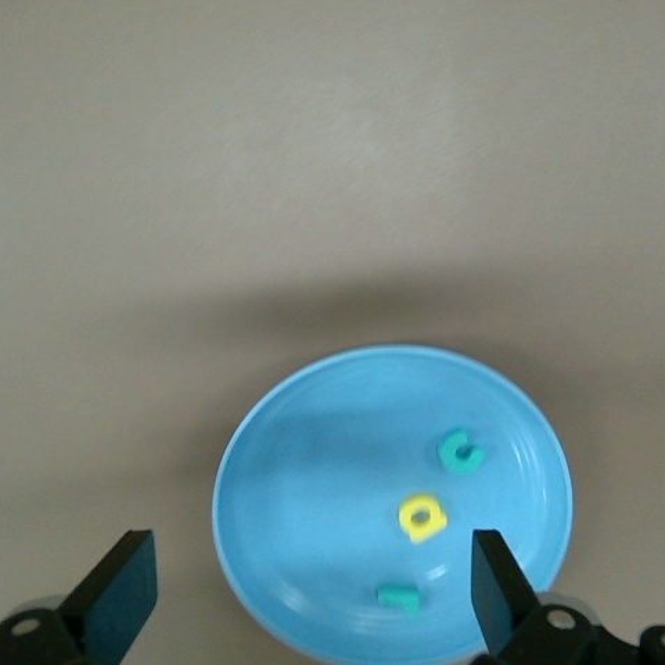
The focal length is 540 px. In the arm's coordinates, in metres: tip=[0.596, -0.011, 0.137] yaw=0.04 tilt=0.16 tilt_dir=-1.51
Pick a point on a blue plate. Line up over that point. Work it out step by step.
Blue plate: pixel (316, 471)
Going straight down, the gripper lands at: (329, 391)
Gap right in the picture: about -0.009 m
Gap up in the picture: about -0.049 m
Picture right, in the arm's axes = (cos(yaw), sin(yaw)) = (cos(0.04), sin(0.04)) = (0.999, 0.040)
Picture up, in the arm's axes = (-sin(yaw), cos(yaw)) = (-0.040, 0.999)
Move = gap right * picture right + gap up * picture up = -0.009 * (0.999, 0.040) + (-0.049) * (-0.040, 0.999) = (-0.007, -0.049) m
Goal = tip + move = (0.596, -0.011) + (-0.007, -0.049) = (0.589, -0.060) m
Length of the move = sqrt((-0.007)^2 + (-0.049)^2) = 0.049 m
Lined up to begin with (within 0.02 m)? 0.049 >= 0.02, so no
